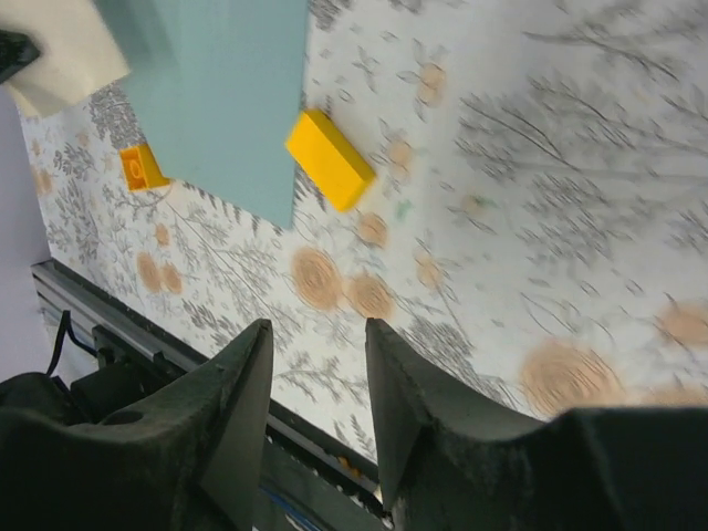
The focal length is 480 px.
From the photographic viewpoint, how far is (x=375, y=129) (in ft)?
0.762

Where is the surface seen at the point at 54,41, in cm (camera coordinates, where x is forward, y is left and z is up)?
(24.7, 16.2, 12.1)

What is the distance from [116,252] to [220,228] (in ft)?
0.619

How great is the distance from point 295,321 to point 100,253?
0.294 m

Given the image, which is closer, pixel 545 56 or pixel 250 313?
pixel 545 56

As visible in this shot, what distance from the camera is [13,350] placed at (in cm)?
67.7

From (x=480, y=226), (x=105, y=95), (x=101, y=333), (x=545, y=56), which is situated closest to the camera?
(x=545, y=56)

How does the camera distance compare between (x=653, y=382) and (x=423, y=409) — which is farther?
(x=653, y=382)

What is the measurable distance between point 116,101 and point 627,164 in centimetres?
36.7

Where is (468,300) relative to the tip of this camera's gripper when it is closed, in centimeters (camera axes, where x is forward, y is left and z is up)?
(8.0, -6.5, 0.4)

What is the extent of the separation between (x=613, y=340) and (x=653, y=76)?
3.79 inches

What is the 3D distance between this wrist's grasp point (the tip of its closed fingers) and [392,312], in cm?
11.6

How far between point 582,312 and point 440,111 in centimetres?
10.2

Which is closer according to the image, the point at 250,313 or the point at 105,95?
the point at 250,313

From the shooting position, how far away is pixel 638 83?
16.4 cm

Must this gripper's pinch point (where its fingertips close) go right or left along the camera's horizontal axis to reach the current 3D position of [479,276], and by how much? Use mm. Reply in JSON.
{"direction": "right", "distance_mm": 68}

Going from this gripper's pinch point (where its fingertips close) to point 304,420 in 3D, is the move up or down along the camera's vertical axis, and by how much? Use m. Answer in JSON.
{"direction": "down", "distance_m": 0.092}

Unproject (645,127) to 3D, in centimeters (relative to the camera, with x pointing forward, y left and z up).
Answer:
(16.7, -9.8, 4.6)

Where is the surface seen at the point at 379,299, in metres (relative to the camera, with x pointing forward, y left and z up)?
(0.263, -0.014, -0.018)

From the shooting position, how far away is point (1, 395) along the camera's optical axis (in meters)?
0.400

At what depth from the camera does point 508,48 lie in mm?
186

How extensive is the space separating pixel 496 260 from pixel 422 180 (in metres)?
0.049

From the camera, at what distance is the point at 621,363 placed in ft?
0.637

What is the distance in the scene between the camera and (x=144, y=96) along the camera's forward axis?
0.348m

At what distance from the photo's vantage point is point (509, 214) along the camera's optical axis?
20.5 centimetres

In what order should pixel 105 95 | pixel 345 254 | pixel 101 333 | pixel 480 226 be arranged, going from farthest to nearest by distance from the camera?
1. pixel 101 333
2. pixel 105 95
3. pixel 345 254
4. pixel 480 226

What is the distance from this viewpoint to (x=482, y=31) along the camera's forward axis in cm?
18.9
